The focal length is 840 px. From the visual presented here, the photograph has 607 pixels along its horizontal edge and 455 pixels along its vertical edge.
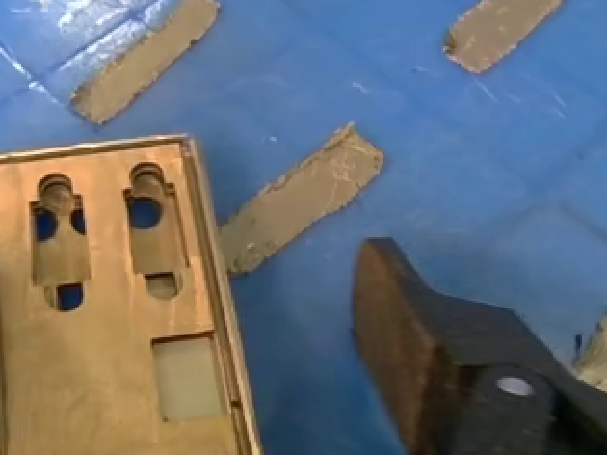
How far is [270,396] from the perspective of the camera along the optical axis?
0.522 ft

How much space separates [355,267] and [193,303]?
0.106 ft

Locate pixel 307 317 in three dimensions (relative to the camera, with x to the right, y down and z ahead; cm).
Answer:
(0.0, 1.8, 16.8)

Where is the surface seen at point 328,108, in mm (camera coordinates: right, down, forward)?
(5, -27, 195)

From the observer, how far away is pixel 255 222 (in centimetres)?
17.7

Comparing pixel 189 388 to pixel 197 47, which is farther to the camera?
pixel 197 47

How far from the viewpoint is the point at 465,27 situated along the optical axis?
0.212 metres

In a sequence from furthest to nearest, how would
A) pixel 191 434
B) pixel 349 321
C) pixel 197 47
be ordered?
1. pixel 197 47
2. pixel 349 321
3. pixel 191 434

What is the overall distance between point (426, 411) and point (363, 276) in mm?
34

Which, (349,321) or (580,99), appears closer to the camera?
(349,321)

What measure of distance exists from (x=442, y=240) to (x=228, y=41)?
0.069m

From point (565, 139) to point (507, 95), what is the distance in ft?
0.052

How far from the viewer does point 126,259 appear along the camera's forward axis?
0.156 m

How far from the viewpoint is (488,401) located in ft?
0.381

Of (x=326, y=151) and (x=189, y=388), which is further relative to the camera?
(x=326, y=151)

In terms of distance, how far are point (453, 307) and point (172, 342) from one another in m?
0.048

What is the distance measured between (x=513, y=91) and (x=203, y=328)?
0.313ft

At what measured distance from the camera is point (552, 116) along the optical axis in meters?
0.201

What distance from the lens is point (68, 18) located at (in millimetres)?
200

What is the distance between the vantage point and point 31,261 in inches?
6.00

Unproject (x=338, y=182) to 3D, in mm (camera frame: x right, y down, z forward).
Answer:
(6, -10, 185)

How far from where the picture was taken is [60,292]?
154 mm

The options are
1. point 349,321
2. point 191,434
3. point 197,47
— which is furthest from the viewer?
point 197,47
